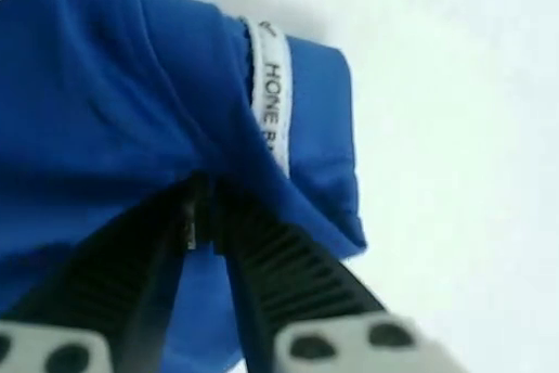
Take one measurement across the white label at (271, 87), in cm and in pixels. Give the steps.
Actual span ≈ 3.8 cm
Edges: (264, 21), (281, 169)
Span in pixels = √((281 − 264)² + (169 − 21)²) = 149 px
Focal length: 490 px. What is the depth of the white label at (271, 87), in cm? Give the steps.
Depth = focal length × actual span ÷ span in pixels = 490 × 3.8 ÷ 149 = 12.5 cm
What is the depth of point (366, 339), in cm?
7.5
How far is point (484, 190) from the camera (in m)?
0.148
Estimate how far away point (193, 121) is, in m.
0.125
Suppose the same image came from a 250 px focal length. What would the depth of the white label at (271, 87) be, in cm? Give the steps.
Depth = focal length × actual span ÷ span in pixels = 250 × 3.8 ÷ 149 = 6.4 cm
